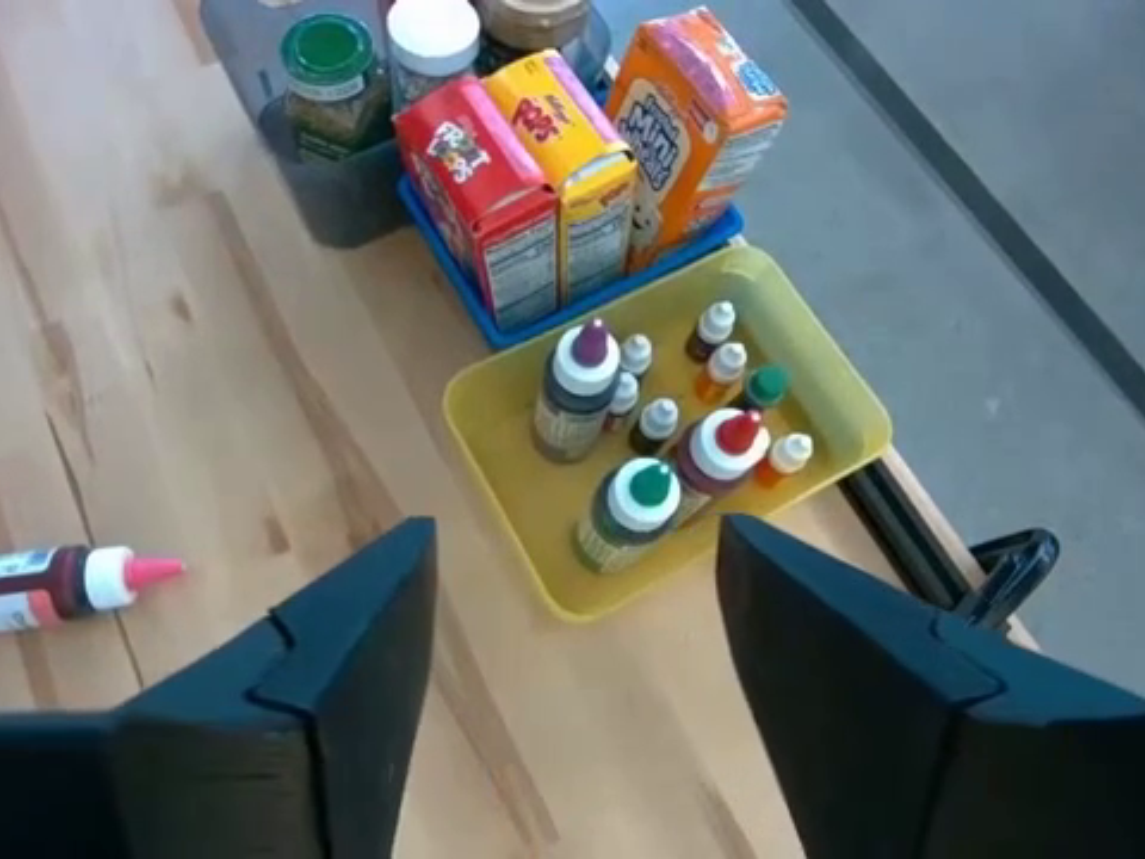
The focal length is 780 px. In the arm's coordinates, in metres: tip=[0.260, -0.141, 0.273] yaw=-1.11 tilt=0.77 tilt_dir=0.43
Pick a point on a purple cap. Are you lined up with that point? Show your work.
Purple cap: pixel (590, 347)
Going straight down, the gripper lands at: (523, 707)
Offset right in the image ≈ 0.025 m
Offset up in the image ≈ 0.133 m
Image right, in the arm's axes = (cos(yaw), sin(yaw)) = (cos(-1.11), sin(-1.11)) = (0.445, -0.896)
Image up, in the arm's axes = (-sin(yaw), cos(yaw)) = (0.896, 0.445)
Move = offset right * image right + offset up * image up = 0.025 * (0.445, -0.896) + 0.133 * (0.896, 0.445) = (0.130, 0.037) m
Goal = tip + move = (0.260, -0.141) + (0.130, 0.037) = (0.390, -0.104) m
Distance to move = sqrt(0.130^2 + 0.037^2) = 0.135 m
Lined up (within 0.02 m)? 0.135 >= 0.02, so no
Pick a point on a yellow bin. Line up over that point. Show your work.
Yellow bin: pixel (537, 492)
Going straight down, the gripper lands at: (523, 707)
Offset right in the image ≈ 0.009 m
Offset up in the image ≈ 0.107 m
Image right, in the arm's axes = (cos(yaw), sin(yaw)) = (cos(-1.11), sin(-1.11)) = (0.445, -0.896)
Image up, in the arm's axes = (-sin(yaw), cos(yaw)) = (0.896, 0.445)
Move = offset right * image right + offset up * image up = 0.009 * (0.445, -0.896) + 0.107 * (0.896, 0.445) = (0.100, 0.040) m
Goal = tip + move = (0.260, -0.141) + (0.100, 0.040) = (0.360, -0.101) m
Distance to move = sqrt(0.100^2 + 0.040^2) = 0.108 m
Already lined up (within 0.02 m)? 0.108 >= 0.02, so no
